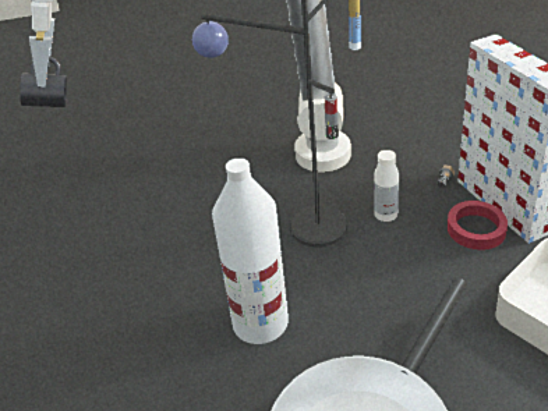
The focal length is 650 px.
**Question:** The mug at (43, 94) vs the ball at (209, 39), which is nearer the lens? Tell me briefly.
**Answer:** Looks like the ball.

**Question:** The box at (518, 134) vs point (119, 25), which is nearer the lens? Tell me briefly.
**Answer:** Looks like the box at (518, 134).

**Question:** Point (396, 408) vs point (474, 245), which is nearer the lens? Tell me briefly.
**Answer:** Looks like point (396, 408).

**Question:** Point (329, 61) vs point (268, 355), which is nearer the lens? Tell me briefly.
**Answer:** Looks like point (268, 355).

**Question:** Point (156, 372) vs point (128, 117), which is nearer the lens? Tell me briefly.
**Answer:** Looks like point (156, 372).

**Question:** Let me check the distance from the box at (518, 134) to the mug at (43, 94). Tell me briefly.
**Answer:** Roughly 888 millimetres in a straight line.

